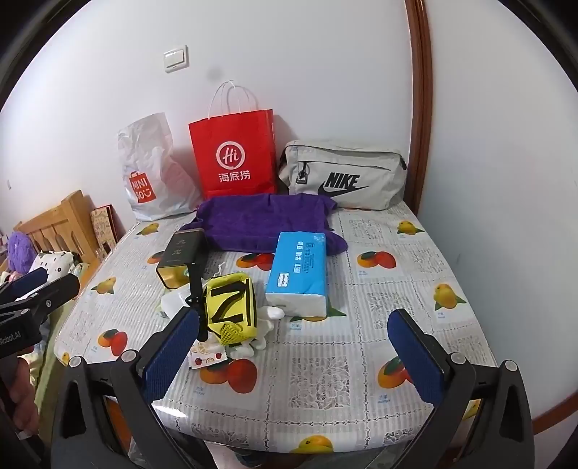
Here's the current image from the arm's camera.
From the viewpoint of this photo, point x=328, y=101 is 59.3 cm away.
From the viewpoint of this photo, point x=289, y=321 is 33.3 cm away.
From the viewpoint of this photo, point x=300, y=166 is 59.8 cm away.
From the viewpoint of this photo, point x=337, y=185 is 58.1 cm away.
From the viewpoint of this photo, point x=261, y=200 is 60.9 cm away.
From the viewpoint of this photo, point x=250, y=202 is 61.6 cm away.
